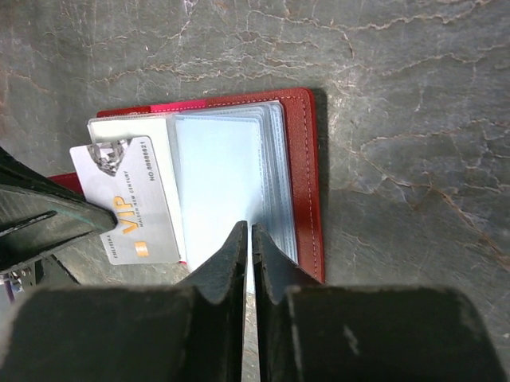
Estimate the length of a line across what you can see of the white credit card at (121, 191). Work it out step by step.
Physical size ≈ 8.5 cm
Endpoints: (109, 142), (140, 262)
Apparent size = √((140 - 109)² + (262 - 142)²) = 124 px
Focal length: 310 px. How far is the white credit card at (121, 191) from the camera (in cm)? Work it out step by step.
Distance from the camera = focal length × physical size / apparent size = 310 × 8.5 / 124 = 21.2 cm
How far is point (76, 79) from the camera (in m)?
0.229
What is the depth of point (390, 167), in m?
0.122
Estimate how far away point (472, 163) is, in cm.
10.7
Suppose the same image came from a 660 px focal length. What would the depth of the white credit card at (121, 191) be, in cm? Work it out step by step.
Distance from the camera = focal length × physical size / apparent size = 660 × 8.5 / 124 = 45.2 cm
